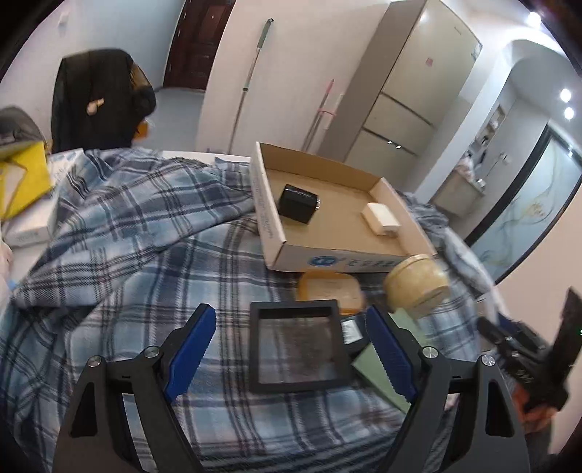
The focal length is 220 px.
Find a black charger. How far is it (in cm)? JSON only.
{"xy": [298, 202], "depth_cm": 24.6}
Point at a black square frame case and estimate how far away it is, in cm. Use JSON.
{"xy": [298, 346], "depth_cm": 16.7}
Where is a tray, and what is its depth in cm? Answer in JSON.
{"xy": [276, 222], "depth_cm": 18.3}
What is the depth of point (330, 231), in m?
0.274
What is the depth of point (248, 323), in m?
0.168
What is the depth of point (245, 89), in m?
1.184
